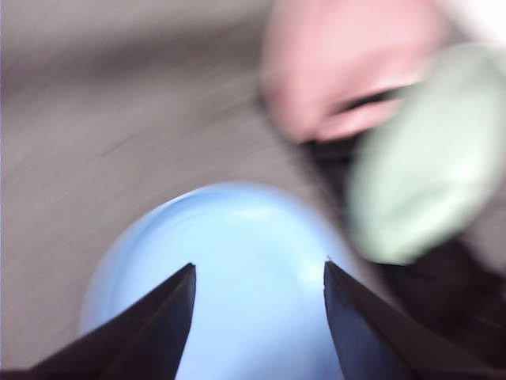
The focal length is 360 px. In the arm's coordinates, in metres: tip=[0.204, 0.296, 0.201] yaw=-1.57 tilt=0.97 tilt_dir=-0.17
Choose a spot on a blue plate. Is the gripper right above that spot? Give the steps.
Blue plate: pixel (253, 261)
Going straight down, the gripper lands at: (203, 352)
Offset right in the image ≈ 0.034 m
Offset up in the image ≈ 0.071 m
Image right, in the arm's axes = (cos(yaw), sin(yaw)) = (cos(-1.57), sin(-1.57)) = (0.001, -1.000)
Image up, in the arm's axes = (-sin(yaw), cos(yaw)) = (1.000, 0.001)
Move = offset right × image right + offset up × image up = 0.034 × (0.001, -1.000) + 0.071 × (1.000, 0.001) = (0.071, -0.034) m
New position = tip + move = (0.204, 0.296) + (0.071, -0.034) = (0.275, 0.262) m
Distance to move = √(0.071² + (-0.034)²) = 0.079 m
Lined up (within 0.02 m)? 0.079 ≥ 0.02, so no
